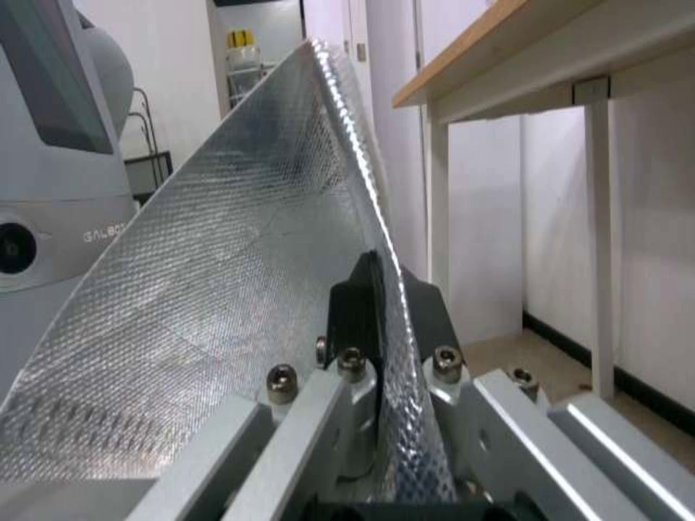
If you measured straight from the surface at (x=483, y=95) to the surface at (x=229, y=168) with a ruler, what would you get (inches)? Answer in a sentence.
Answer:
Measured in 3D, the distance from the surface at (x=483, y=95) to the surface at (x=229, y=168) is 21.9 in.
If you measured straight from the surface at (x=90, y=344) to the surface at (x=560, y=313) with a ruler, what would you get (inches)? Answer in a sentence.
Answer:
Measured in 3D, the distance from the surface at (x=90, y=344) to the surface at (x=560, y=313) is 56.1 in.
If you measured straight from the surface at (x=642, y=282) to the surface at (x=466, y=223) with a ruler, what would you get (inches)? Answer in a sentence.
Answer:
Measured in 3D, the distance from the surface at (x=642, y=282) to the surface at (x=466, y=223) is 21.7 in.
Say the depth of the surface at (x=483, y=95). In inches, please. Answer in a sentence.
Answer:
The distance from the camera to the surface at (x=483, y=95) is 23.6 in.
